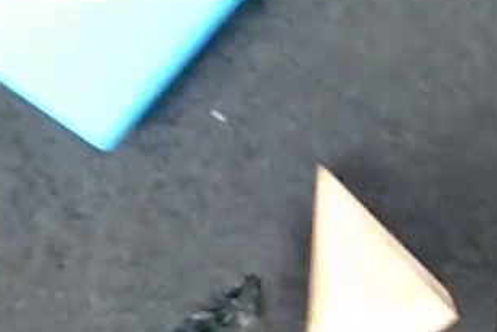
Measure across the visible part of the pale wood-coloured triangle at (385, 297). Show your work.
Physical size ≈ 2.5 cm
Edges: (309, 292), (453, 302)
Size in the image = √((453 - 309)² + (302 - 292)²) = 144 px
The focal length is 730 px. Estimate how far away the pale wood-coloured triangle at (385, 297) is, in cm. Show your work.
Depth = focal length × physical size / size in the image = 730 × 2.5 / 144 = 12.7 cm
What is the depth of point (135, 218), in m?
0.126
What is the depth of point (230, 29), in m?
0.114
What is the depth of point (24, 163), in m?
0.121
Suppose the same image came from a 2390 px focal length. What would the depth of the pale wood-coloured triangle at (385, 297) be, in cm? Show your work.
Depth = focal length × physical size / size in the image = 2390 × 2.5 / 144 = 41.5 cm
